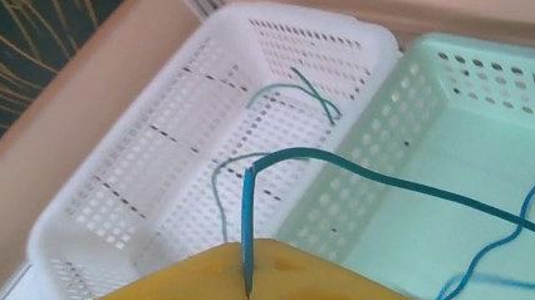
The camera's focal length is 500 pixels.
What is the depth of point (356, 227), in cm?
40.8
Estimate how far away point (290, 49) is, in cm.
53.1
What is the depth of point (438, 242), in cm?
37.6
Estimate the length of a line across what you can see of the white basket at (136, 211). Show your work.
True span ~ 36.9 cm
Edges: (39, 278), (348, 16)
Span in the image = sqrt((348 - 39)**2 + (278 - 16)**2) = 405 px
